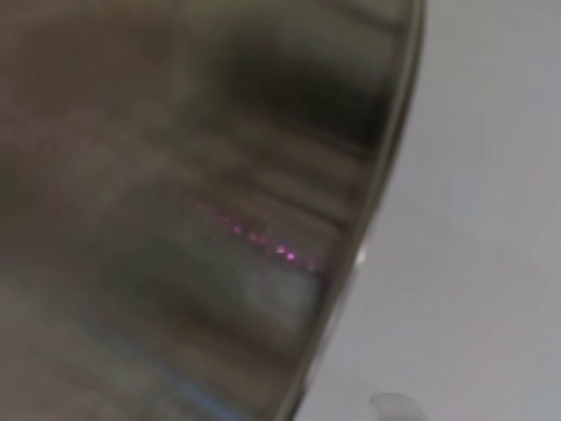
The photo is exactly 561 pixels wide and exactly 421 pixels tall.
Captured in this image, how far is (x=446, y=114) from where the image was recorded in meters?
0.488
